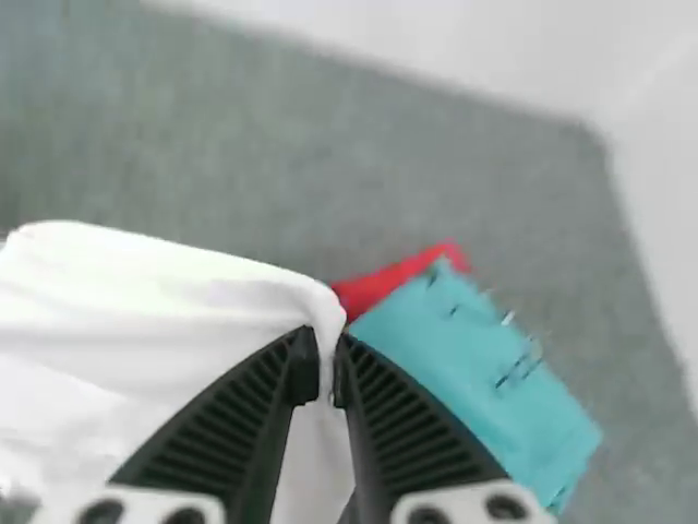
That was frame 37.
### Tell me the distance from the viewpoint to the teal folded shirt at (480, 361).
32.6 cm.

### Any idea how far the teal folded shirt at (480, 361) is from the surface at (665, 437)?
24.5 cm.

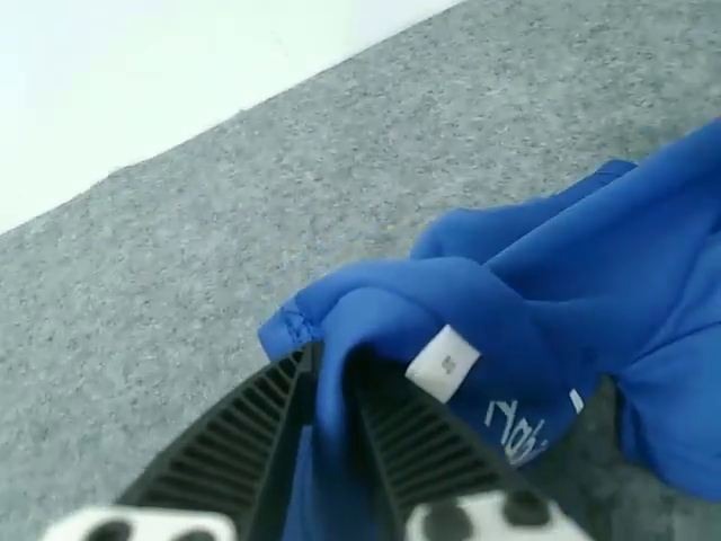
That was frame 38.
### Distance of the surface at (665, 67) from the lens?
29.7 cm.

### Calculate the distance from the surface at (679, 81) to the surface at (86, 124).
39.1 cm.

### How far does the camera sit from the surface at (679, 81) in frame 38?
28.9 cm.

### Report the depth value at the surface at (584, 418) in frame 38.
21.0 cm.

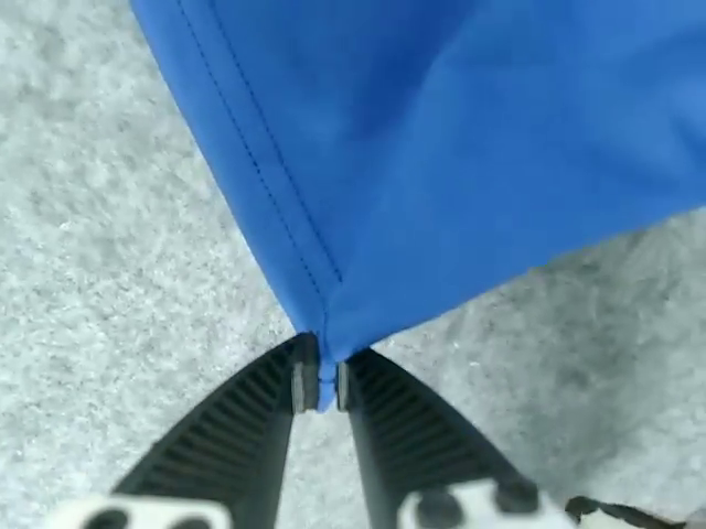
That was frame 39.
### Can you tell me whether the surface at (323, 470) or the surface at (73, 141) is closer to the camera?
The surface at (73, 141).

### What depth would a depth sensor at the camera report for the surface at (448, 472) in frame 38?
8.6 cm.

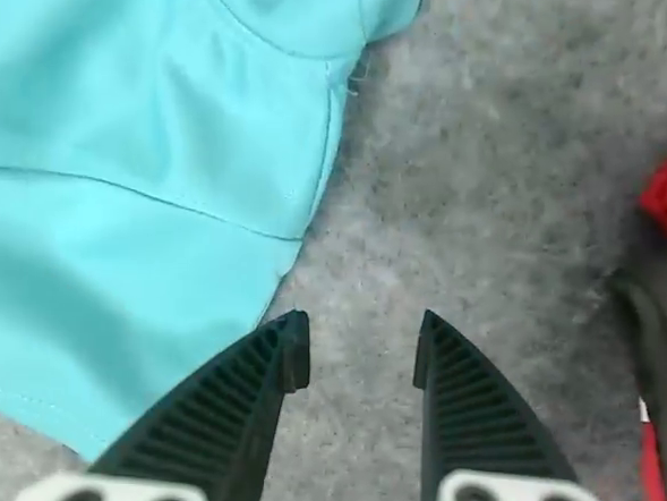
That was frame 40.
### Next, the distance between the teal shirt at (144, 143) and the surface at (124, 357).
7.1 cm.

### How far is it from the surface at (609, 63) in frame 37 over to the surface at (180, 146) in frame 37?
45.6 cm.

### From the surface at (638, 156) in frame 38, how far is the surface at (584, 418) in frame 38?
14.7 cm.

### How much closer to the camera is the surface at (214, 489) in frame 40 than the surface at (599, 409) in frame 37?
35.1 cm.

